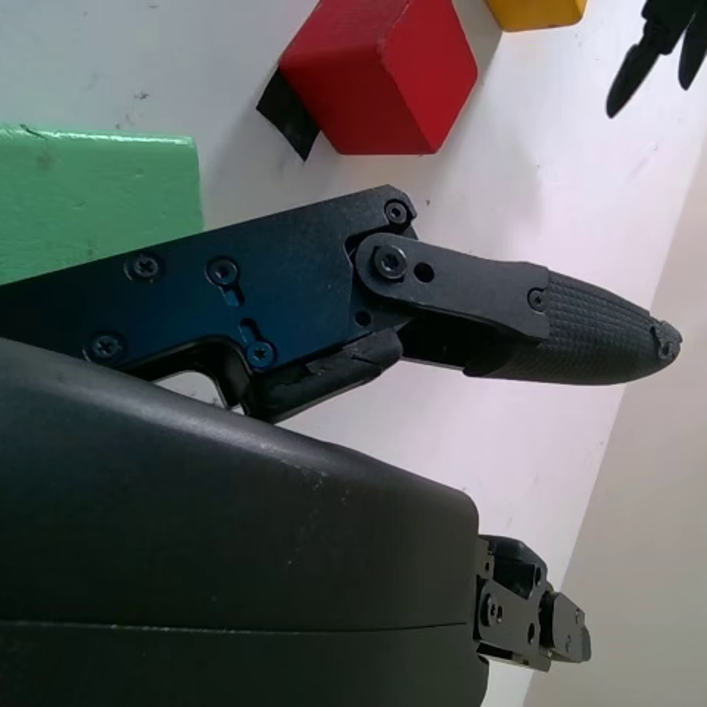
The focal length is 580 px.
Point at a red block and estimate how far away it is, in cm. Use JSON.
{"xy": [380, 69], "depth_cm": 18.9}
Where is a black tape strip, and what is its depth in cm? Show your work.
Position in the image: (279, 103)
Endpoints: (265, 87), (314, 140)
Apparent size = √((314 - 265)² + (140 - 87)²) = 72 px
True size ≈ 2.7 cm
Distance from the camera = focal length × true size / apparent size = 580 × 2.7 / 72 = 21.8 cm
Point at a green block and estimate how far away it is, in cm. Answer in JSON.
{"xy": [40, 199], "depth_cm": 11.3}
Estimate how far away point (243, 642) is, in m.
0.061
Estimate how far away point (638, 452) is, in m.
0.877
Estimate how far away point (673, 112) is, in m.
0.615
